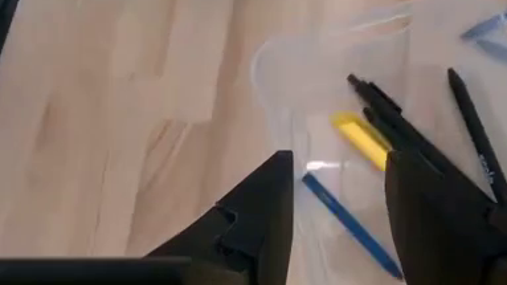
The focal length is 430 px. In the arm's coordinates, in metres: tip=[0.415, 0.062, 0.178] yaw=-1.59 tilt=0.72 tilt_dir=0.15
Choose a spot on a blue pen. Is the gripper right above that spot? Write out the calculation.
Blue pen: pixel (346, 224)
Where the gripper would land: (361, 217)
Error right in the image: about -0.010 m
Error up in the image: about -0.005 m
Image right, in the arm's axes = (cos(yaw), sin(yaw)) = (cos(-1.59), sin(-1.59)) = (-0.019, -1.000)
Image up, in the arm's axes = (-sin(yaw), cos(yaw)) = (1.000, -0.019)
Move = error right * image right + error up * image up = -0.010 * (-0.019, -1.000) + (-0.005) * (1.000, -0.019) = (-0.005, 0.010) m
Target = tip + move = (0.415, 0.062) + (-0.005, 0.010) = (0.410, 0.072) m
Distance to move = sqrt((-0.005)^2 + 0.010^2) = 0.011 m
Lined up (within 0.02 m)? 0.011 < 0.02, so yes
